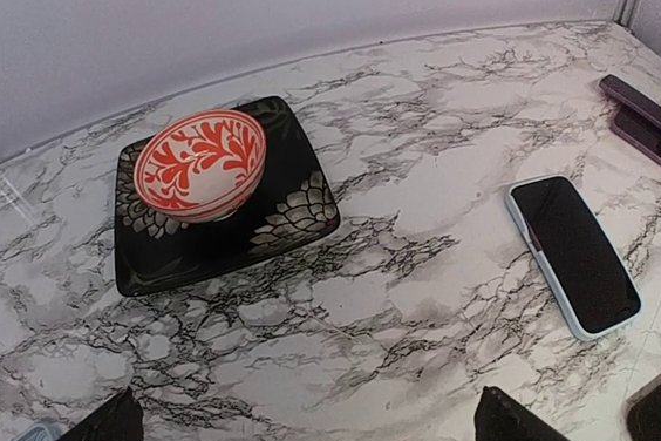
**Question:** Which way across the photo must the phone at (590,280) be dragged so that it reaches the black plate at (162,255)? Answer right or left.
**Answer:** left

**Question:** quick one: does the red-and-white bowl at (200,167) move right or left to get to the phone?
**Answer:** right

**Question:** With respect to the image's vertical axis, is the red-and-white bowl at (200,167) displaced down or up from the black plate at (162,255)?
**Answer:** up

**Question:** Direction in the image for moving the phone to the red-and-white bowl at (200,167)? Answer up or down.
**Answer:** up

